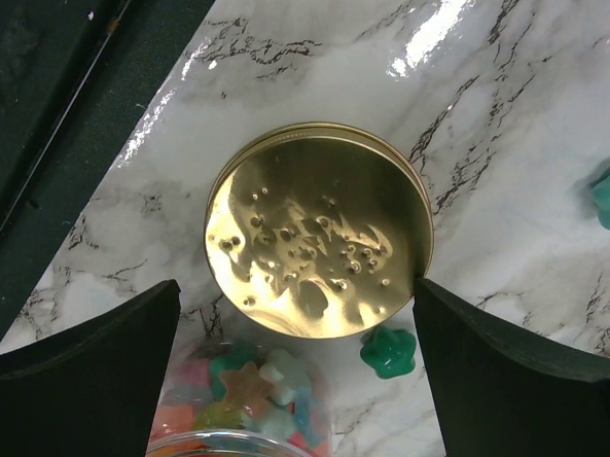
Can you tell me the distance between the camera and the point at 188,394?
16.0 cm

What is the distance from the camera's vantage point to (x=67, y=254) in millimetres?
163

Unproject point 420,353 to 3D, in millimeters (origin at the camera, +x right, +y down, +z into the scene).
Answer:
(52, 56, 179)

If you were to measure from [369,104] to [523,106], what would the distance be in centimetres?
5.1

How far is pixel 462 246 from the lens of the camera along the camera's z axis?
0.155 meters

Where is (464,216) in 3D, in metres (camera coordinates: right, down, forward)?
(0.060, -0.004, 0.150)

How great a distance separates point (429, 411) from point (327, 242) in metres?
0.116

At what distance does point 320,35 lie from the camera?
4.93 inches

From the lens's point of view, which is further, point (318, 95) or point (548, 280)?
point (548, 280)

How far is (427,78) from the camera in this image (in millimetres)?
129

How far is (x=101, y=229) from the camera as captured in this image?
157mm

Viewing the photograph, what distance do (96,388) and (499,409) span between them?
8.8 centimetres

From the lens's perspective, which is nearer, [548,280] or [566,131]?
[566,131]

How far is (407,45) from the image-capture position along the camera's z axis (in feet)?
0.411

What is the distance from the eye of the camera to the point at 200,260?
0.162m

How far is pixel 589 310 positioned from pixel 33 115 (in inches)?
8.93

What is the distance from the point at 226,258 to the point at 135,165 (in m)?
0.047

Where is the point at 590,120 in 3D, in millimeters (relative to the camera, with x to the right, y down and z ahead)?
(96, -36, 133)

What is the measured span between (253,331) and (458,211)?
3.89 inches

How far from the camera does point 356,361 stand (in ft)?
0.600

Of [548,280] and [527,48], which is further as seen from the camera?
[548,280]
